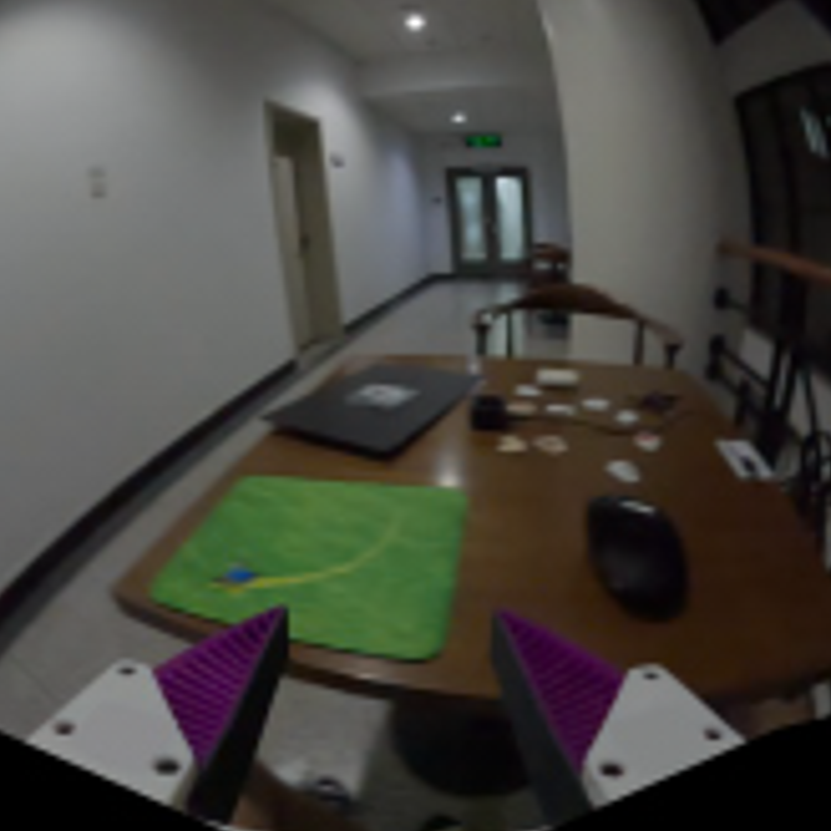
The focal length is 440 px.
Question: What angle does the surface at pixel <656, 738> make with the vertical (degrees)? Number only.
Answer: 65

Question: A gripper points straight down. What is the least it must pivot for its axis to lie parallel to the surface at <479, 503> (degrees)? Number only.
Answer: 90

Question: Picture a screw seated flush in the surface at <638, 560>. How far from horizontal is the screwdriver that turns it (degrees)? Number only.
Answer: 28

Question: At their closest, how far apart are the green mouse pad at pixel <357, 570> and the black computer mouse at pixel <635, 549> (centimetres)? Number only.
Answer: 10.4

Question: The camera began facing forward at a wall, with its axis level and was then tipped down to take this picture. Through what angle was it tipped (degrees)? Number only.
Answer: 24

